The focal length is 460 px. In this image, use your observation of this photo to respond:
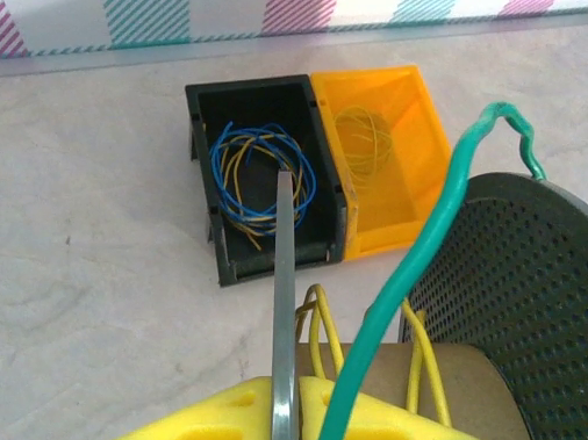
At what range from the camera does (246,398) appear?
0.08 metres

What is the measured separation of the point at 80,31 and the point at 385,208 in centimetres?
38.0

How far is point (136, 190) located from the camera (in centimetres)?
45.3

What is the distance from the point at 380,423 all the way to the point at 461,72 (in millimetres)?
609

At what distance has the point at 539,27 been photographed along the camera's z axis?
2.172 ft

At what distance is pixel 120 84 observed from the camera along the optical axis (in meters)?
0.49

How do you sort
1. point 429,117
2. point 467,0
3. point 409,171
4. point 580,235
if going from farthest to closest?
point 467,0 → point 409,171 → point 429,117 → point 580,235

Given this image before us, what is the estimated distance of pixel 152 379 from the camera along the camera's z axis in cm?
40.0

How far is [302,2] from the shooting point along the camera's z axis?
53.7 centimetres

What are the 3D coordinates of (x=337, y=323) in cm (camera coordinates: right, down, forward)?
(4.3, 10.3, 45.2)

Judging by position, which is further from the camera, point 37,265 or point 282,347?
point 37,265

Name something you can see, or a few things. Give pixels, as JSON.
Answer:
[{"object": "perforated grey spool", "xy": [549, 344]}]

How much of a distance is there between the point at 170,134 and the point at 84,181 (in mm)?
99

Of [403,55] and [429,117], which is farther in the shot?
[403,55]

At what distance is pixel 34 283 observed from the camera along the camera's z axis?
405 millimetres

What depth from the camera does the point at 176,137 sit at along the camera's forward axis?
48.2 centimetres

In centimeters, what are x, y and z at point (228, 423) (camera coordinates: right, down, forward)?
(-1.0, 3.2, 7.0)

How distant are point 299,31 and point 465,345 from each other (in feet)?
1.66
